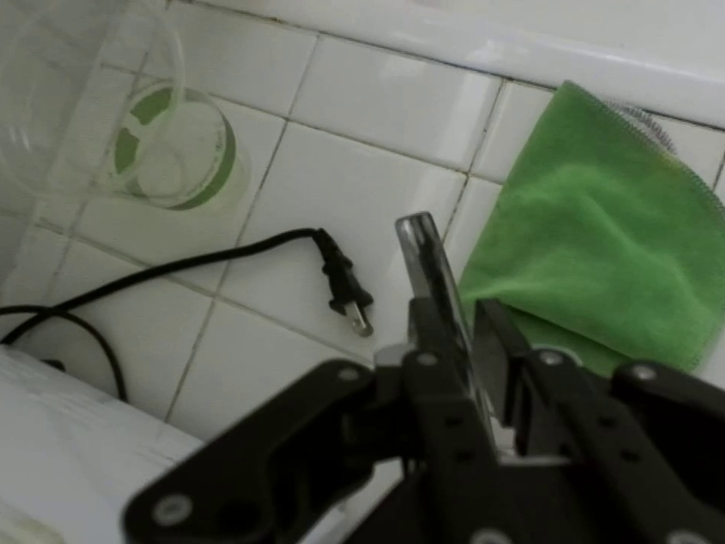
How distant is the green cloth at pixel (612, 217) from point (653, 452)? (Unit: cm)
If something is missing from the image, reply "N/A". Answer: 19.2
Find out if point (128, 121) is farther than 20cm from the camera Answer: Yes
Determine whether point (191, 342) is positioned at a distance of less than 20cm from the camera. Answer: No
